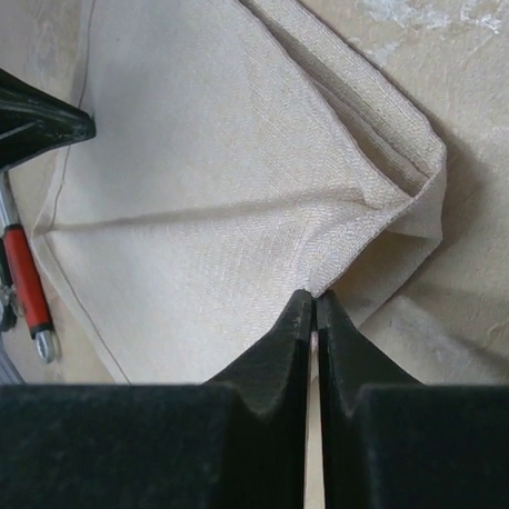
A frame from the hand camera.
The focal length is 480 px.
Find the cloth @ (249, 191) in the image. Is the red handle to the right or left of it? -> left
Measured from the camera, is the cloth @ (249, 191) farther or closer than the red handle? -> closer
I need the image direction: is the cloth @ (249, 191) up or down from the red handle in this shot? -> up
